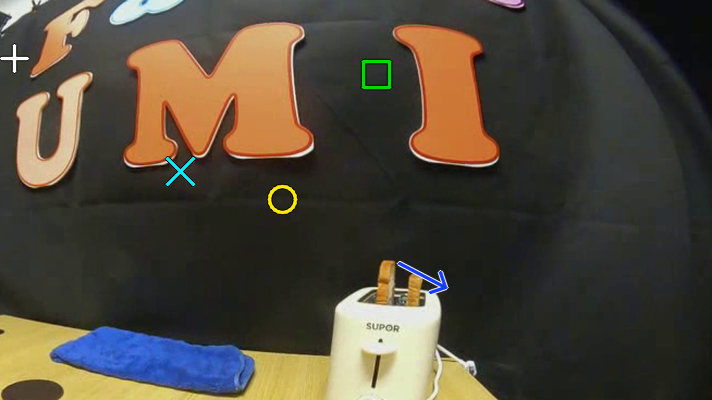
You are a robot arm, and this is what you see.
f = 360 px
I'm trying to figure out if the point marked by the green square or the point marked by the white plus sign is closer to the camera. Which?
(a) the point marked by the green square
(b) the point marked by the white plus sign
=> a
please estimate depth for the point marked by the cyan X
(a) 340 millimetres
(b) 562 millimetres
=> b
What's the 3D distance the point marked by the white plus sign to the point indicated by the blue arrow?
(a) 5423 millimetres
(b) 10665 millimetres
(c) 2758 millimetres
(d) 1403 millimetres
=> d
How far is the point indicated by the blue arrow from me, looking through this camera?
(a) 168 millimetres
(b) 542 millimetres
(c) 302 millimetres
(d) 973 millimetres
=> b
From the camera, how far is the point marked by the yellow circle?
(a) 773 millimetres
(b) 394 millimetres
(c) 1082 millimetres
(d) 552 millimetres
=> d
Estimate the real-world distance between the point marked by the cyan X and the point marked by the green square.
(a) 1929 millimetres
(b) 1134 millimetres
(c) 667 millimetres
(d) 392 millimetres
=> d
